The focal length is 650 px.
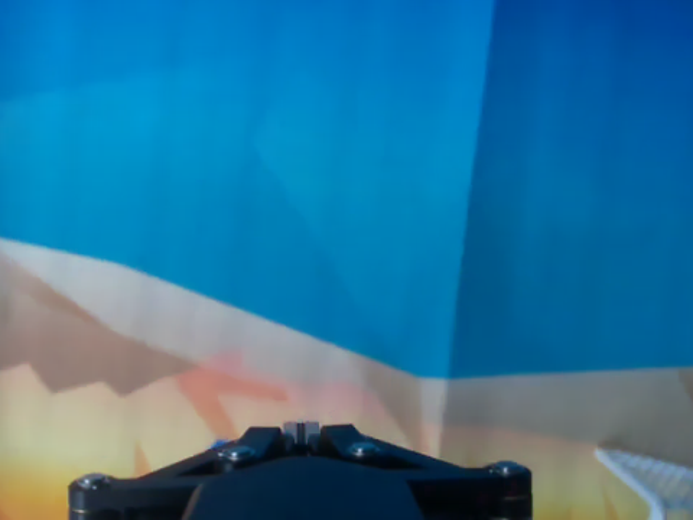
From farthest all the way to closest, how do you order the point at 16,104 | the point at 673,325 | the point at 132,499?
the point at 673,325 → the point at 16,104 → the point at 132,499

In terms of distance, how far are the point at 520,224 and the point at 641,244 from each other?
60 mm

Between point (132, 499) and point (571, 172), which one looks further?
point (571, 172)

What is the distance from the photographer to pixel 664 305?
12.96 inches

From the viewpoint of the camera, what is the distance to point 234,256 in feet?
1.04

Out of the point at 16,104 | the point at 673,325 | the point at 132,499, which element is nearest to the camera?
the point at 132,499

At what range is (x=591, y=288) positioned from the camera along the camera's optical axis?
32.8cm

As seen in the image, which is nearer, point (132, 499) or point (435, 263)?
point (132, 499)

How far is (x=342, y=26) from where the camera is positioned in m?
0.32

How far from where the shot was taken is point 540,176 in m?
0.32

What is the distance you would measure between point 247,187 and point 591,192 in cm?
16.7

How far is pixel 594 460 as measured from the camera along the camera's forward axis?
1.078ft

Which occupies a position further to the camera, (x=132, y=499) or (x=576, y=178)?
(x=576, y=178)

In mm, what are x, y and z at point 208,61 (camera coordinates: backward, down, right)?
(-312, -96, -67)

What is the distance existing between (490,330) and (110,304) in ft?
0.61

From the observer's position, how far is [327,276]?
32.0cm

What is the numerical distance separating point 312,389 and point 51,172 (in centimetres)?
16.5

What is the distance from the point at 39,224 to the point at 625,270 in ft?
0.94

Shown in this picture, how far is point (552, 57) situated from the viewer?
12.71 inches

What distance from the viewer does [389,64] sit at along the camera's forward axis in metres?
0.32

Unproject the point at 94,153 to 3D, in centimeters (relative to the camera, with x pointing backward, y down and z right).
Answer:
(-31.0, -5.1, -12.2)

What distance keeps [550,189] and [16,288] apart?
0.866ft

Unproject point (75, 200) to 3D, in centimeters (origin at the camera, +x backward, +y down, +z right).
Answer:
(-31.0, -2.9, -13.1)
